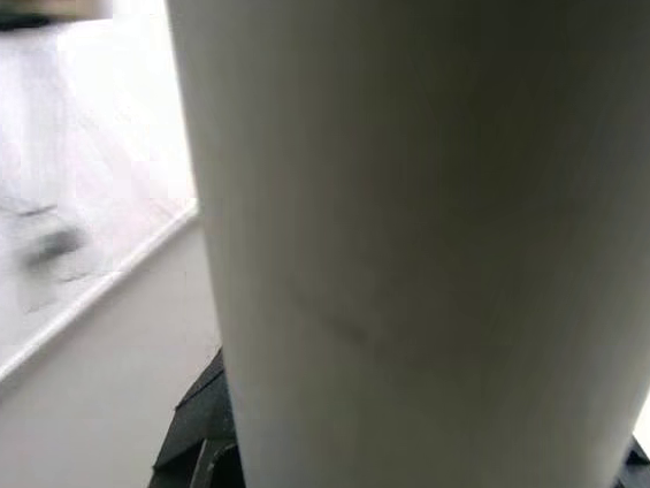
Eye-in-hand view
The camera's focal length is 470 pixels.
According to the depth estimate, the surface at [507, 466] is 55 mm from the camera.
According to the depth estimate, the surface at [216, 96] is 48 mm from the camera.
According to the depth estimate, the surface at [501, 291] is 47 mm from the camera.
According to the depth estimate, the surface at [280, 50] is 44 mm from the camera.
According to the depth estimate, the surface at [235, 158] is 49 mm from the camera.
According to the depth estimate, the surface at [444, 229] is 46 mm from the camera.
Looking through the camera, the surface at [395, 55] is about 42 mm away.
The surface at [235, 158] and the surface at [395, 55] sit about 19 mm from each other.
